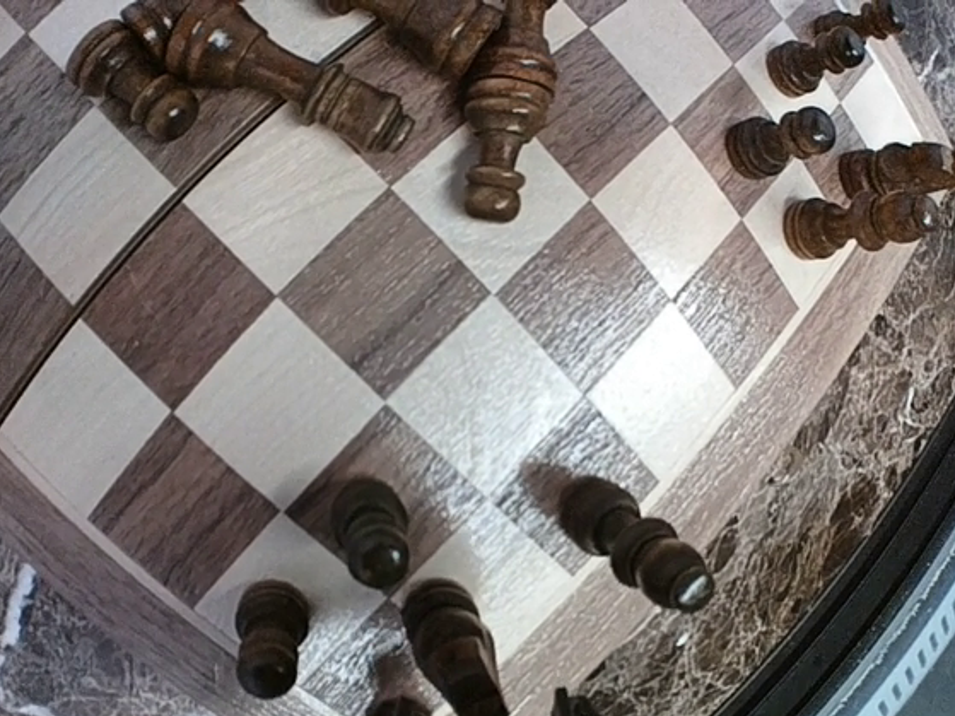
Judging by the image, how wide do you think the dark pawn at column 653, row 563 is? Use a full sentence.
The real width of the dark pawn at column 653, row 563 is roughly 1.3 cm.
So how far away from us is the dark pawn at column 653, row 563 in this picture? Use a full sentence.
In this image, the depth of the dark pawn at column 653, row 563 is roughly 9.6 cm.
